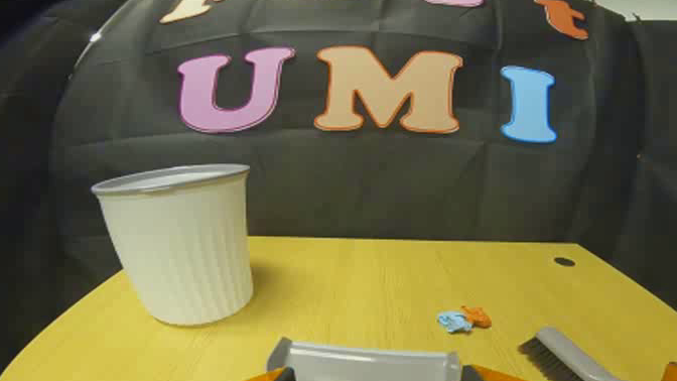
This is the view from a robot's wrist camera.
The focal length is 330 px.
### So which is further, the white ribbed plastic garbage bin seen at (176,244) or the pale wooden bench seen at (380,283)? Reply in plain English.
Depth comparison of the white ribbed plastic garbage bin seen at (176,244) and the pale wooden bench seen at (380,283): the farther is the pale wooden bench.

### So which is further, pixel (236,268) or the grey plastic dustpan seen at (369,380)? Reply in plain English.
Depth comparison of pixel (236,268) and the grey plastic dustpan seen at (369,380): the farther is pixel (236,268).

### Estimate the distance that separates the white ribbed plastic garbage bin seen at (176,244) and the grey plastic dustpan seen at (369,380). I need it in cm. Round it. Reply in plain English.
In the real scene, the white ribbed plastic garbage bin seen at (176,244) and the grey plastic dustpan seen at (369,380) are separated by 27 cm, point to point.

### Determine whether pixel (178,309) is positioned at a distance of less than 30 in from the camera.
yes

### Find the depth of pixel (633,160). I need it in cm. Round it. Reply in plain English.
Pixel (633,160) lies at roughly 70 cm from the camera.

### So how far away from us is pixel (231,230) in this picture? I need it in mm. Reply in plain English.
The range from the camera to pixel (231,230) is 380 mm.

